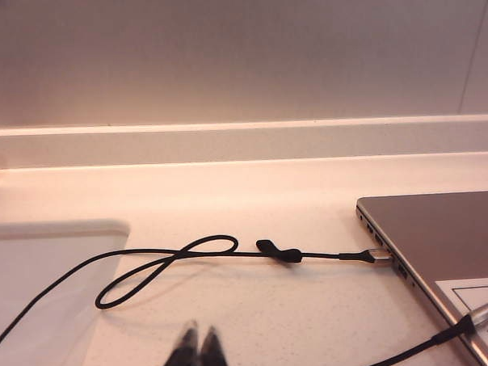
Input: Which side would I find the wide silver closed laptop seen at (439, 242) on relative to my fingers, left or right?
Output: right
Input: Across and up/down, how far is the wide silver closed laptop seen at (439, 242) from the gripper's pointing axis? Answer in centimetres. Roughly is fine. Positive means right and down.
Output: (17, 10)
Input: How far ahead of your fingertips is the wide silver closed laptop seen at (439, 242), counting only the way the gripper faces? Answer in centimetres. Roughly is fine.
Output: 18
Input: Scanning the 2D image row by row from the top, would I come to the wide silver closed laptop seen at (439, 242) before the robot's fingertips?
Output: yes
